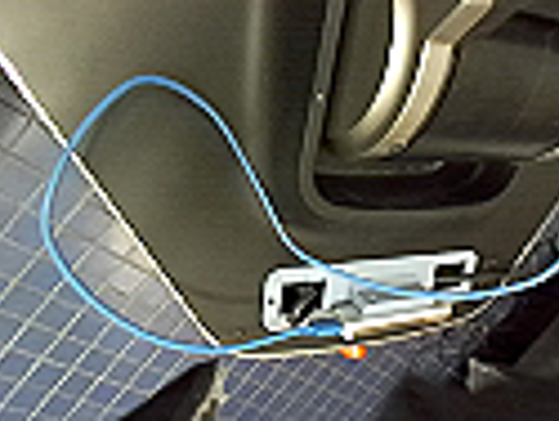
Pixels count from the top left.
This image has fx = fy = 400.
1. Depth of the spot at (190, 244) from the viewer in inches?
11 inches
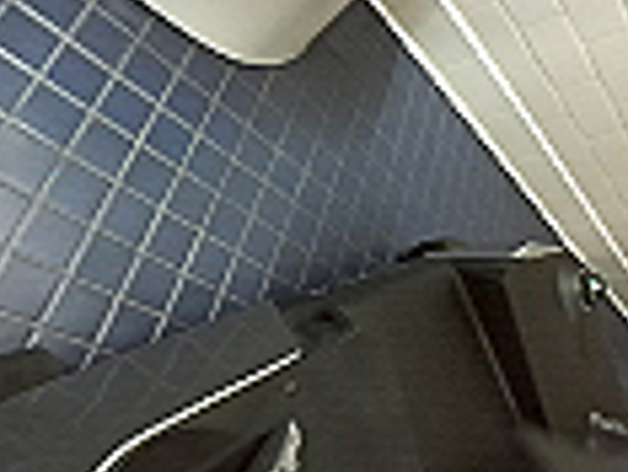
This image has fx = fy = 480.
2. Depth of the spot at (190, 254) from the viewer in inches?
22 inches
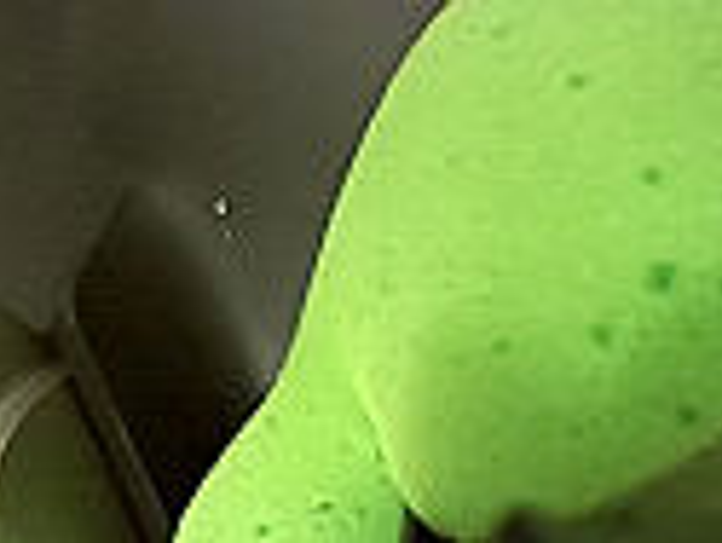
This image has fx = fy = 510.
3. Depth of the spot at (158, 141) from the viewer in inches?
8 inches
